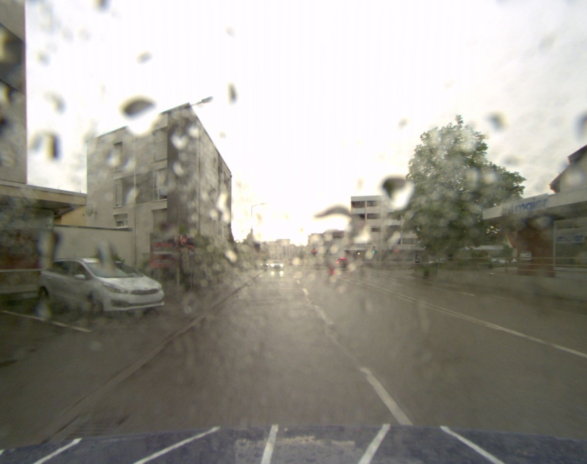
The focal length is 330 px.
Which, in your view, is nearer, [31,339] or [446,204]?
[31,339]

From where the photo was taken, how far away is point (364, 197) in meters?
74.0

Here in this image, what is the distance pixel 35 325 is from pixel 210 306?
4567 mm

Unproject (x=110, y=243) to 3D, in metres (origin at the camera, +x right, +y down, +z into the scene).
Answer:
(-13.24, 0.83, 23.16)

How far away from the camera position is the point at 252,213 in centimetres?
4273

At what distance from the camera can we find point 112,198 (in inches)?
1036

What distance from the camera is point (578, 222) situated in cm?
1523

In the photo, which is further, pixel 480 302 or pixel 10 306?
pixel 480 302

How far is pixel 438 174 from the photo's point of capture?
1150 inches

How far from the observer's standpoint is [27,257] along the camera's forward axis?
11.9 metres

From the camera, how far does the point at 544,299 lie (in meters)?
13.8

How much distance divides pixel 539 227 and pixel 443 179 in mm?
16782

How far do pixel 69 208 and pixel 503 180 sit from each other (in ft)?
100

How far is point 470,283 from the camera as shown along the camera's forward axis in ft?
66.2

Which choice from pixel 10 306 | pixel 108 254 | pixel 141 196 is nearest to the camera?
pixel 10 306

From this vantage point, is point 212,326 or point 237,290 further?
point 237,290

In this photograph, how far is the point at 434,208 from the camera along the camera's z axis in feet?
83.8

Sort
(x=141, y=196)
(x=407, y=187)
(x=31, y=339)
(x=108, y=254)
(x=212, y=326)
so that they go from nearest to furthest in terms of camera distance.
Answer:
(x=31, y=339), (x=212, y=326), (x=108, y=254), (x=141, y=196), (x=407, y=187)

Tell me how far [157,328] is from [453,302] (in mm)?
9959

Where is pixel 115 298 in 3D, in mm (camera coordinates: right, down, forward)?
(-4283, 1589, 7587)

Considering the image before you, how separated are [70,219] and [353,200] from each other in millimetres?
53796

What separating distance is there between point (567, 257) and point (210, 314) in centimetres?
1678

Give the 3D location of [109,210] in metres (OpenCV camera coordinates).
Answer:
(-15.17, -1.73, 26.56)
